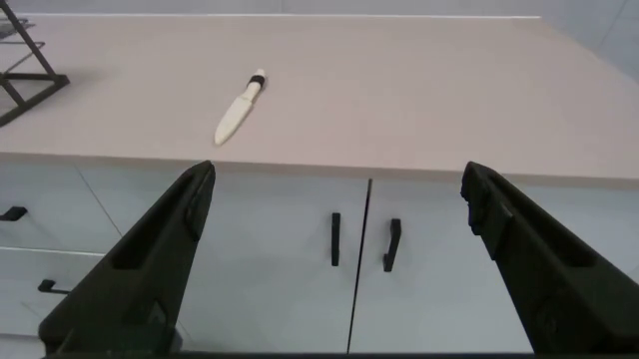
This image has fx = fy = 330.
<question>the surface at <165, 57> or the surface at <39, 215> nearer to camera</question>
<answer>The surface at <165, 57> and the surface at <39, 215> differ in depth, and the closer of them is the surface at <39, 215>.</answer>
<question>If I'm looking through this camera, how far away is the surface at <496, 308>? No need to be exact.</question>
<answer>The distance from the camera to the surface at <496, 308> is 0.59 meters.</answer>
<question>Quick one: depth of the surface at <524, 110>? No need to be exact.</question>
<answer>The surface at <524, 110> appears at a camera distance of 0.45 meters.</answer>
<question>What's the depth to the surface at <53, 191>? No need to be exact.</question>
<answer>The surface at <53, 191> is at a depth of 0.46 meters.</answer>
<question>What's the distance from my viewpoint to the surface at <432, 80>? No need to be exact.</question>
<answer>Relative to the camera, the surface at <432, 80> sits at a depth of 0.52 meters.</answer>
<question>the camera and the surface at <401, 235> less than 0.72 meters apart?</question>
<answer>Yep</answer>
